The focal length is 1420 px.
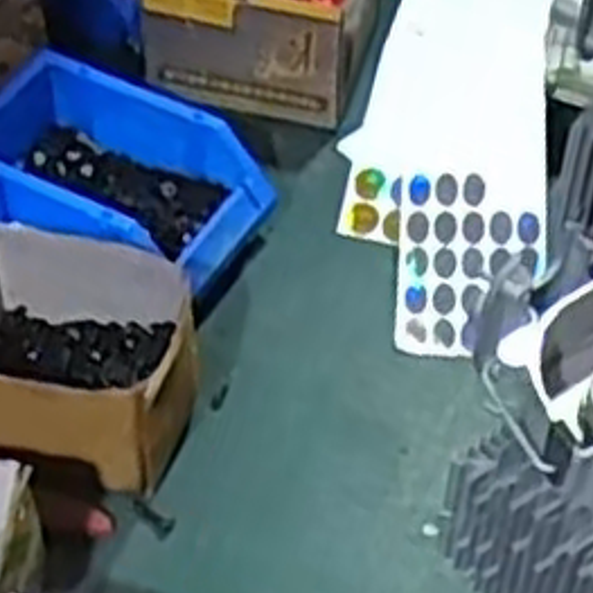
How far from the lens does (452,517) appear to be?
71.6 centimetres

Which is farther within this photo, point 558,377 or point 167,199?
point 167,199

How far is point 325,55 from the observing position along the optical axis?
977 millimetres

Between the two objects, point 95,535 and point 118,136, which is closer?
point 95,535

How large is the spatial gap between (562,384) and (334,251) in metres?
0.306

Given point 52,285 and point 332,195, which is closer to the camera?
point 52,285

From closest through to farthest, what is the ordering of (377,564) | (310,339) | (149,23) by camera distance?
(377,564) → (310,339) → (149,23)

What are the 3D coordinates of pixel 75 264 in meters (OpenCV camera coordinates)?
(-0.128, -0.018, 0.836)

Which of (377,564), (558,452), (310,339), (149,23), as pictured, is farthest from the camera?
(149,23)

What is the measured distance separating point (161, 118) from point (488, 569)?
0.381 meters

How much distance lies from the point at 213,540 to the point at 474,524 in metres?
0.170

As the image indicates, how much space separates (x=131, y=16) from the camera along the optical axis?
3.376 feet

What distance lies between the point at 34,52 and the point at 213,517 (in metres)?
0.338

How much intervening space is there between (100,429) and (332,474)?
5.79 inches

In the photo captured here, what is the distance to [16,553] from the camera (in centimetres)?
70.0

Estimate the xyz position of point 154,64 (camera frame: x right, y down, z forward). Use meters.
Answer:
(-0.100, -0.163, 1.027)

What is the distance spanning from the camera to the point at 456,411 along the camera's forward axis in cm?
86.8

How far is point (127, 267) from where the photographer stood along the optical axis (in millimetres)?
828

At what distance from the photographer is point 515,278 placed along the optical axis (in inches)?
25.13

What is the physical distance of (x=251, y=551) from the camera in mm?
799

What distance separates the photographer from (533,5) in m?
1.018

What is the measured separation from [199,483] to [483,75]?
14.11 inches

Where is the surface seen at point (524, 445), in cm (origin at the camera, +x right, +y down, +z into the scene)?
(10.1, 6.6, 62.7)
